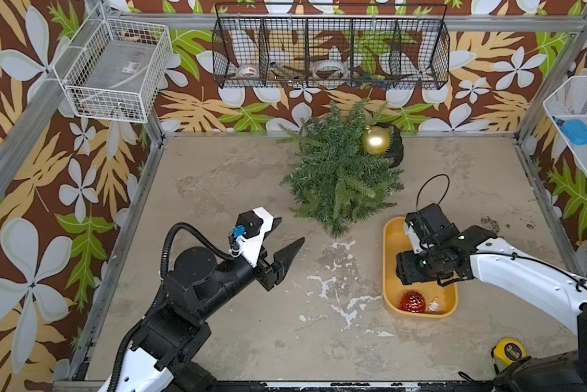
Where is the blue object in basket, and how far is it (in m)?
(576, 130), 0.877 m
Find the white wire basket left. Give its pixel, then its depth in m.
(114, 69), 0.870 m
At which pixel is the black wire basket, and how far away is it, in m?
(380, 46), 0.991 m
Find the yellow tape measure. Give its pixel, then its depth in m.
(504, 350), 0.801 m
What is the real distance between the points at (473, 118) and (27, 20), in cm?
115.7
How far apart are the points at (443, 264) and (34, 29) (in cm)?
87.8
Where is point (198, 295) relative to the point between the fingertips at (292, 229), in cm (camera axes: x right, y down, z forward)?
-12.0, 6.8, -15.5
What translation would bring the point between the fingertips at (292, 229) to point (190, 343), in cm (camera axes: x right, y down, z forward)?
-13.1, 13.6, -15.3
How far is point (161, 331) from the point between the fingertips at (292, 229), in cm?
25.9
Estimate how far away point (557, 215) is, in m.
1.09
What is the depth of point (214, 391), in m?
0.68
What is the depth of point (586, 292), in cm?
47.3
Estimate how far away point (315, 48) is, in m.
0.99
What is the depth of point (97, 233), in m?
0.94
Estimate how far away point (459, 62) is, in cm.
106.8
